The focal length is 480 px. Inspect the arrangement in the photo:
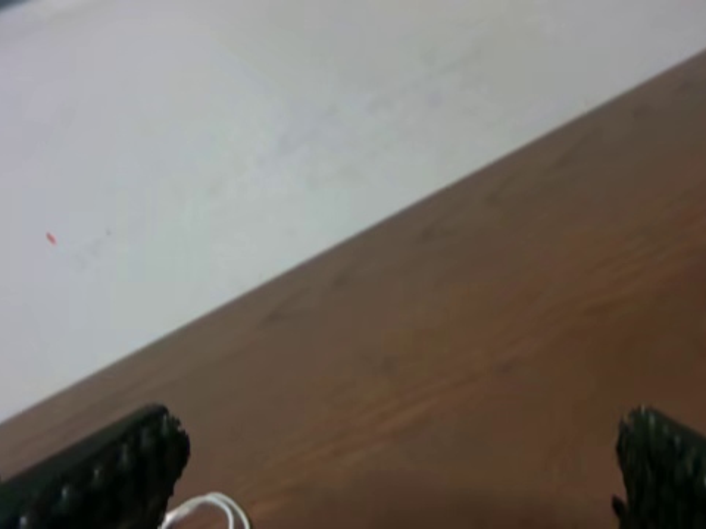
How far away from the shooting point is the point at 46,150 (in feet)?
1.74

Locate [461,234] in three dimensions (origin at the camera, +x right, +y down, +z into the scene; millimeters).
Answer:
(120, -33, 519)

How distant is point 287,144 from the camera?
58.5 cm

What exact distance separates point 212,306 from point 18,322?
0.21m

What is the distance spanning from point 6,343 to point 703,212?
0.74 metres

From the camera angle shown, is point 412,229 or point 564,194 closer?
point 564,194

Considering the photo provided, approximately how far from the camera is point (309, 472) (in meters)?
0.33

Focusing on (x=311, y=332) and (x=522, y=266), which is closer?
(x=522, y=266)

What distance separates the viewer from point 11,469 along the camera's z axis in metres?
0.52

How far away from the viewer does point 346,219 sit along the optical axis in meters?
0.64

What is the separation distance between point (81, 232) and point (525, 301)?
488mm

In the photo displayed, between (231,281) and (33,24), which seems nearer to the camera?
(33,24)

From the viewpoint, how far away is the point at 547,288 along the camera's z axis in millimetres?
380

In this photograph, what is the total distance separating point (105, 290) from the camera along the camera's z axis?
1.956ft

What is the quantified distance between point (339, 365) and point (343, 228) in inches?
10.14

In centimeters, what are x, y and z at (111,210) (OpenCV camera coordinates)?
(-27.1, -6.1, 56.6)

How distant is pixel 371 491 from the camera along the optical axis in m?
0.30

